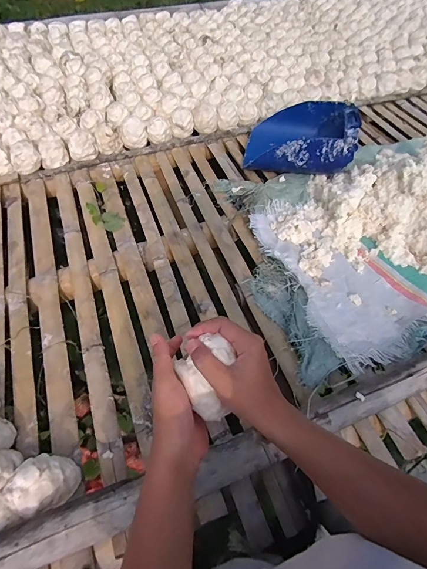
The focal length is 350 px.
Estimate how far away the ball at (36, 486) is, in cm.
55.9
